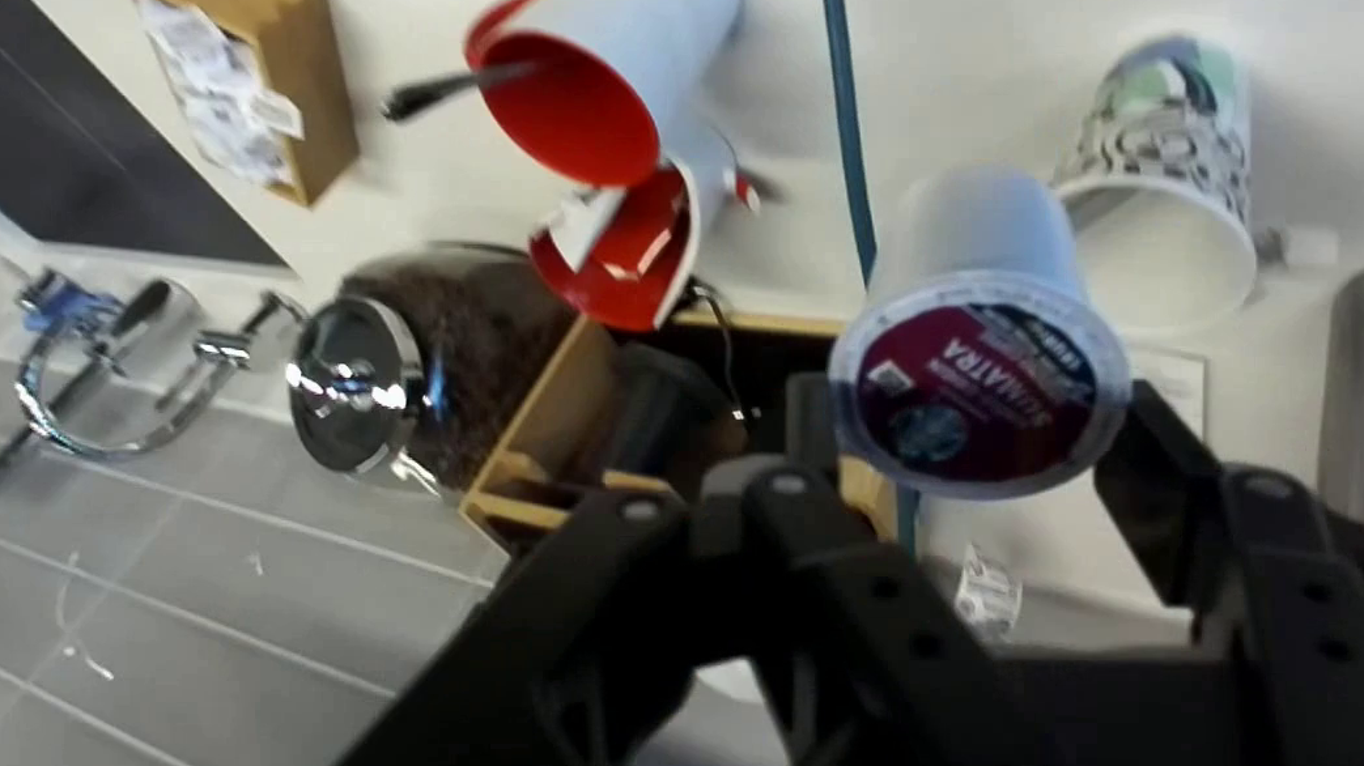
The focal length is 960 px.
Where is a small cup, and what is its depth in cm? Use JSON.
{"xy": [1158, 122], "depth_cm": 36.2}
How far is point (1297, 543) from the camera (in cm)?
11.1
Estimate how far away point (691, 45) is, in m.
0.44
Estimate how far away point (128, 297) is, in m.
1.23
